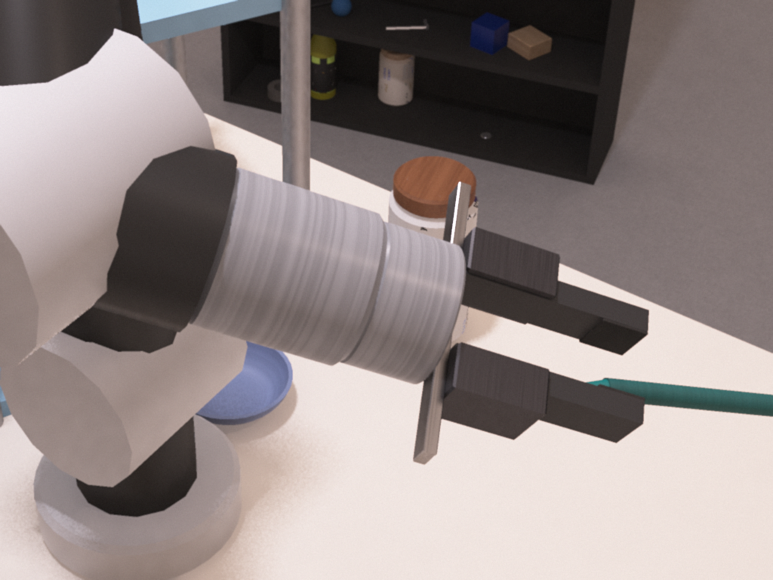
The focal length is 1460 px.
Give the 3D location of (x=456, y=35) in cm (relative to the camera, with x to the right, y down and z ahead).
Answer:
(13.6, -49.4, 283.7)

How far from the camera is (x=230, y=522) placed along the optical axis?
0.914m

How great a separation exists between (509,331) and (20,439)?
0.362m

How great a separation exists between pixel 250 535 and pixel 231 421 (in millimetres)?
87

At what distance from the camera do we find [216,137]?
1279mm

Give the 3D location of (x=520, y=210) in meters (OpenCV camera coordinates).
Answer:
(0.254, -0.151, 2.769)

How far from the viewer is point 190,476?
90.5 centimetres

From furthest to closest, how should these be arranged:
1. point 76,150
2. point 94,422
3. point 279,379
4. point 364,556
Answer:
point 279,379, point 364,556, point 94,422, point 76,150

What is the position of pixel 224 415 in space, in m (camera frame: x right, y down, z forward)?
(-0.112, 0.087, 1.005)

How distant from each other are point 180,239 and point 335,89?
250.8 cm

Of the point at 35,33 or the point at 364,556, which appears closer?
the point at 35,33

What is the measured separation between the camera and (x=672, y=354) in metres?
1.076

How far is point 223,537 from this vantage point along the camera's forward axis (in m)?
0.911

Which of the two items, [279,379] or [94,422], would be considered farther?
[279,379]

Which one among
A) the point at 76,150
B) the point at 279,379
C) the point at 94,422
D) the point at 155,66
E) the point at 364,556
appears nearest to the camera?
the point at 76,150

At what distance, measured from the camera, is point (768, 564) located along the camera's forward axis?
3.030ft

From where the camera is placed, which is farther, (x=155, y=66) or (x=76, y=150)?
(x=155, y=66)

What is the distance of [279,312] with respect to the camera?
0.577 meters

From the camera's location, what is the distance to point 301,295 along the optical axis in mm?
575

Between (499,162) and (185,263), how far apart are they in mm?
2359

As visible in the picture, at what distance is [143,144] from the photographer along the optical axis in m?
0.559

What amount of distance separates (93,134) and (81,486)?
1.330ft

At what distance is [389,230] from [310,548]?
37.5 cm
